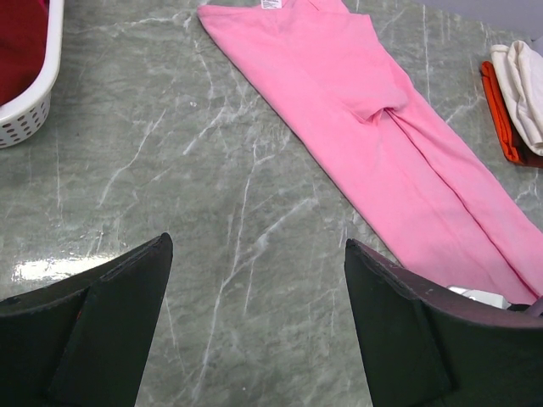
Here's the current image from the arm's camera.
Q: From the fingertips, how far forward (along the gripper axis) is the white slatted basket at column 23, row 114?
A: Something like 0.124 m.
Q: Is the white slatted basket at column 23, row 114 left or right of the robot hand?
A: For the white slatted basket at column 23, row 114, it's left.
